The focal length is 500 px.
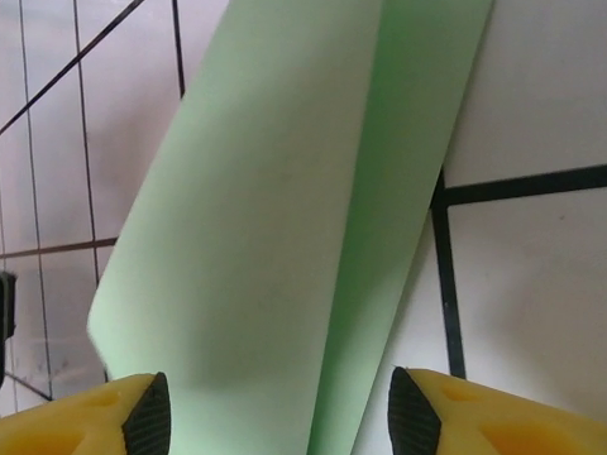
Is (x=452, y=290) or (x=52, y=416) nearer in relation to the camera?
(x=52, y=416)

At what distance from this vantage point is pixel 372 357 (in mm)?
126

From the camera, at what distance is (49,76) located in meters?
0.289

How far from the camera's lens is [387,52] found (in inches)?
4.61

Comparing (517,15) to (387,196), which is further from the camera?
(387,196)

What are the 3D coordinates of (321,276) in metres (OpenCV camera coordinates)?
(0.004, 0.012, 0.126)

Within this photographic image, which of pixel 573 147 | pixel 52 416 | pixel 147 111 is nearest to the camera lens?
pixel 52 416

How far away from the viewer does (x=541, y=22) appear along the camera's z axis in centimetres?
9.4

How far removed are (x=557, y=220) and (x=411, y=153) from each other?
3.3 cm

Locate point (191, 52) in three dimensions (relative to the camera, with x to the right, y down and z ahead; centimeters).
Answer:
(-4.1, -6.4, 17.8)

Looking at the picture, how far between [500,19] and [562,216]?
0.132ft

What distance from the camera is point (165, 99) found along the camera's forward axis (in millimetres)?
193

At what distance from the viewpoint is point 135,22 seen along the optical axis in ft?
0.678

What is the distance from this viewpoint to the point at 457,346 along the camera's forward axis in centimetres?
11.1

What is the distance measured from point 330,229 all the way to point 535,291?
0.047 metres

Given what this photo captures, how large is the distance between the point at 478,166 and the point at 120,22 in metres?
0.181

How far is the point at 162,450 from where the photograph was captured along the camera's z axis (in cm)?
9.0

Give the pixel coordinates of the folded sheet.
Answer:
(282, 220)
